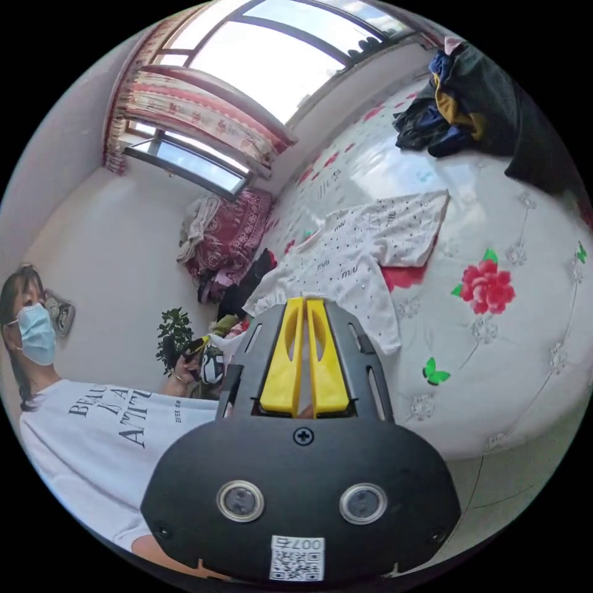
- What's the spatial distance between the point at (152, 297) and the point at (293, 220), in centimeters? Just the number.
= 128.5
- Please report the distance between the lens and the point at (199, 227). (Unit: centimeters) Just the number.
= 116.2
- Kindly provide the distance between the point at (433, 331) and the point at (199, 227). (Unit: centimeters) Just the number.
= 149.1
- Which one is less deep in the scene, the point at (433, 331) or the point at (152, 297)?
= point at (433, 331)
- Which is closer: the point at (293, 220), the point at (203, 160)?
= point at (293, 220)
